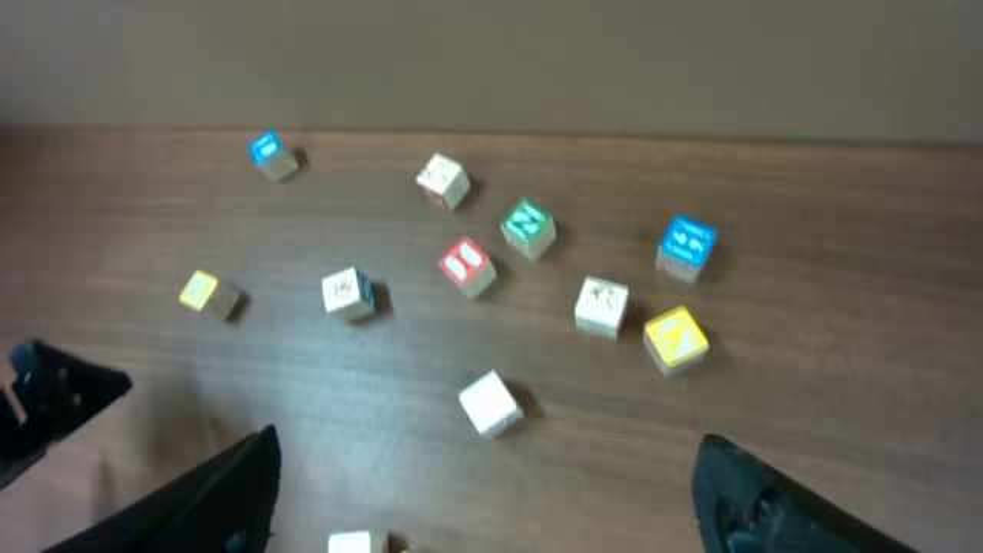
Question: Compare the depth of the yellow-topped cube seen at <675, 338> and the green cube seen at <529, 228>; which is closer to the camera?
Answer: The yellow-topped cube.

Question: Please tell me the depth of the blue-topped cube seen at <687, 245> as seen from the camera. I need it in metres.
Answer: 0.342 metres.

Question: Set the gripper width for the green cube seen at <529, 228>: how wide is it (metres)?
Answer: 0.040 metres.

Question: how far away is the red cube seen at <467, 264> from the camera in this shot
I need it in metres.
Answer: 0.380 metres.

